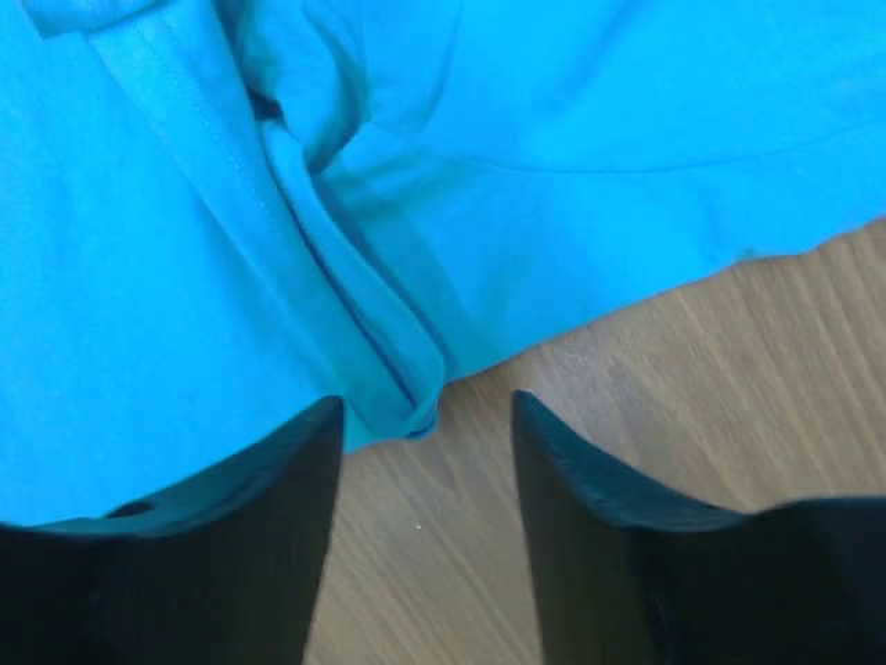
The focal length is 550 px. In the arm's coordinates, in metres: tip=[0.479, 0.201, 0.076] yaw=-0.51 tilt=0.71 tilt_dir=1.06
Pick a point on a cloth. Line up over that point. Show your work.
Cloth: pixel (274, 204)
Where the gripper would land: (430, 383)
Offset right in the picture ~ -0.043 m
Offset up in the picture ~ 0.056 m
Picture right, in the arm's axes = (cos(yaw), sin(yaw)) = (cos(-0.51), sin(-0.51)) = (0.873, -0.488)
Picture up, in the arm's axes = (-sin(yaw), cos(yaw)) = (0.488, 0.873)
Move = offset right * picture right + offset up * picture up = -0.043 * (0.873, -0.488) + 0.056 * (0.488, 0.873) = (-0.010, 0.070) m
New position = tip + move = (0.479, 0.201) + (-0.010, 0.070) = (0.469, 0.271) m
Distance to move = sqrt((-0.010)**2 + 0.070**2) = 0.071 m
Lined up already (within 0.02 m)? 0.071 >= 0.02, so no
